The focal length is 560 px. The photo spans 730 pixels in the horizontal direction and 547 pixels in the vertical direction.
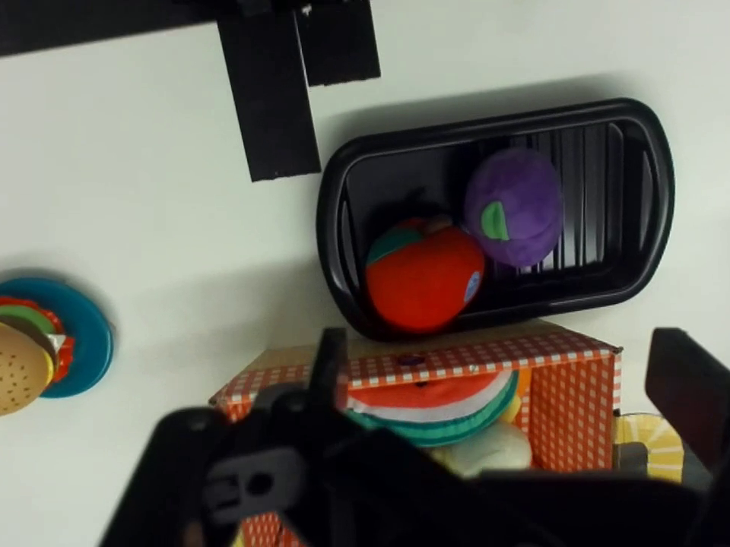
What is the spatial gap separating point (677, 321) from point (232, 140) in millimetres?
392

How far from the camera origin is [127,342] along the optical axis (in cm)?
44.7

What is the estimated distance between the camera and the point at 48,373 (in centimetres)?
40.3

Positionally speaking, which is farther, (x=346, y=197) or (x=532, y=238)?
(x=346, y=197)

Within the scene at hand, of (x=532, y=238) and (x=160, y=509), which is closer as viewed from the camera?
(x=160, y=509)

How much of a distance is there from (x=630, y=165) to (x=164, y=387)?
1.313ft

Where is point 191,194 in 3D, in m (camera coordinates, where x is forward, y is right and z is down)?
(0.408, -0.125, -0.057)

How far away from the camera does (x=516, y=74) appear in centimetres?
38.9

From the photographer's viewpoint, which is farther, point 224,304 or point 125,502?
point 224,304

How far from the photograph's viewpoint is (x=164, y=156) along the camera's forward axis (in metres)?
0.398

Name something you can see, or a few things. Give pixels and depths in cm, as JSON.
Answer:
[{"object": "pale toy", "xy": [494, 450], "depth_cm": 36.5}, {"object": "watermelon toy", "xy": [442, 409], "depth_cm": 35.8}, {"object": "teal plate", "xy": [93, 343], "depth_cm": 43.9}, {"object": "red toy", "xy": [427, 280], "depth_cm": 35.8}, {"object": "red-checked box", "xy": [571, 421], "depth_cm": 41.6}, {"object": "purple toy", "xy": [523, 206], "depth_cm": 34.4}]

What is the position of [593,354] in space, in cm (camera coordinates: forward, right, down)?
(35.1, 14.6, 5.2)

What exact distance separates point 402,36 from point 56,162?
9.98 inches

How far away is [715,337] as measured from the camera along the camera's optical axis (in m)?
0.475

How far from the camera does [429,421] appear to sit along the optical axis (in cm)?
35.5

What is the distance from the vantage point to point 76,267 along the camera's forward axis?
0.423 metres

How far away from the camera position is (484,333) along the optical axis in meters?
0.417

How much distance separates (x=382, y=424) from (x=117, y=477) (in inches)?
10.71
